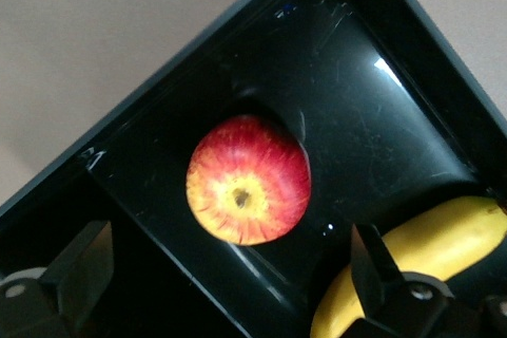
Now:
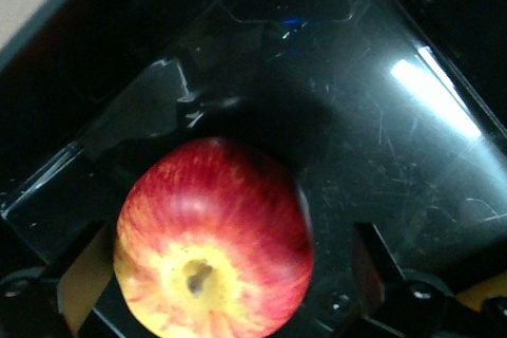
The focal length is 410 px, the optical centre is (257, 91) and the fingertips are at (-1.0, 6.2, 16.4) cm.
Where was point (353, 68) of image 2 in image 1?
[339, 70]
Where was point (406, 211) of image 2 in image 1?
[372, 167]
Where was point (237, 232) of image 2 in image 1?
[267, 169]
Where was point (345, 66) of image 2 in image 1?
[334, 69]
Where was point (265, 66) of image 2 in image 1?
[281, 68]
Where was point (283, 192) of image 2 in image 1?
[294, 148]
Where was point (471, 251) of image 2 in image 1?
[414, 194]
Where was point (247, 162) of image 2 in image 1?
[272, 129]
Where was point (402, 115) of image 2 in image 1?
[371, 103]
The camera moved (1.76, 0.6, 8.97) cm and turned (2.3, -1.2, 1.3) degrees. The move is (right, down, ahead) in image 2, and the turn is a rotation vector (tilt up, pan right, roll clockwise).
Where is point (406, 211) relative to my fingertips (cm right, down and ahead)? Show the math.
Match in image 1: (372, 167)
Lens distortion: small
Corrected for the turn = (372, 167) rotated by (-2.3, 1.2, -1.3) degrees = (384, 182)
Disparity in y = 182 - 211 = -29 px
Pixels from centre = 182 - 91 = 91 px
Depth = (focal length * move down - pixels from centre * move ahead) / disparity = (410 * 0.6 - 91 * 8.97) / (-29) = (246 - 816.27) / (-29) = -570.27 / (-29) = 19.7 cm
Right of the camera = (x - centre x) * depth / focal length = (406 - 257) * 19.7 / 410 = 7.2 cm
Down from the camera = (y - centre y) * depth / focal length = (211 - 91) * 19.7 / 410 = 5.8 cm
Offset = (right, down, depth) - fingertips = (7.2, 5.8, 19.7) - (-1.0, 6.2, 16.4) = (8.2, -0.4, 3.3) cm
Between the fingers? no
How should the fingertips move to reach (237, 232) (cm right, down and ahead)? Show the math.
Match in image 1: (267, 169)
Lens distortion: small
Corrected for the turn = (267, 169) rotated by (-2.3, 1.2, -1.3) degrees = (278, 186)
Disparity in y = 186 - 232 = -46 px
Pixels from centre = 186 - 91 = 95 px
Depth = (focal length * move down - pixels from centre * move ahead) / disparity = (410 * 0.6 - 95 * 8.97) / (-46) = (246 - 852.15) / (-46) = -606.15 / (-46) = 13.2 cm
Right of the camera = (x - centre x) * depth / focal length = (237 - 257) * 13.2 / 410 = -0.6 cm
Down from the camera = (y - centre y) * depth / focal length = (232 - 91) * 13.2 / 410 = 4.5 cm
Offset = (right, down, depth) - fingertips = (-0.6, 4.5, 13.2) - (-1.0, 6.2, 16.4) = (0.4, -1.7, -3.2) cm
Between the fingers? no
